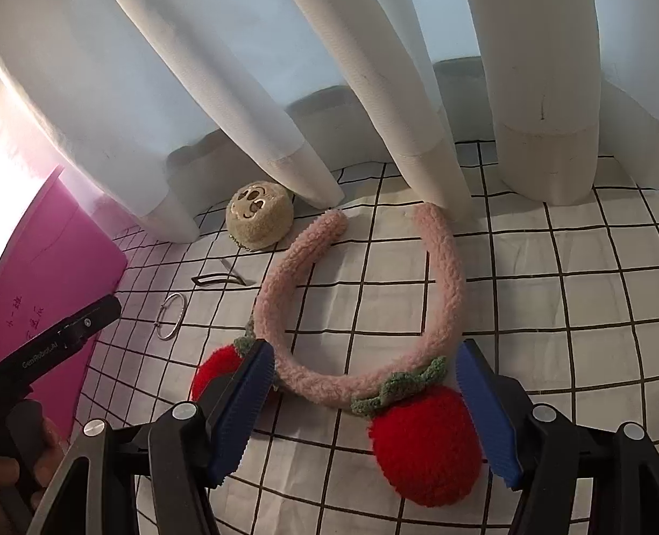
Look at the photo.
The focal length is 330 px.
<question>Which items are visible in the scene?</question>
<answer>Visible are a headband with red pompoms, a round beige fuzzy object, a dark hair clip-like item, a thin metallic ring, a bright pink object, white curtains, a checked cloth, part of a hand and a black gripper.</answer>
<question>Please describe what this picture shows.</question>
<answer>A gripper with two blue-padded jaws is positioned over a fluffy pink headband with red pompoms, which lies on a white cloth with a black grid pattern in front of white curtains.</answer>
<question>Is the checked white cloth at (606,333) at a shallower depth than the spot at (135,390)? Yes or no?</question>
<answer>Yes.</answer>
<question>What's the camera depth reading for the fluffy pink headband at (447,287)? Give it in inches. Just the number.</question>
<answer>7</answer>
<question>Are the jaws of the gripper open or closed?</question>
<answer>The jaws are open.</answer>
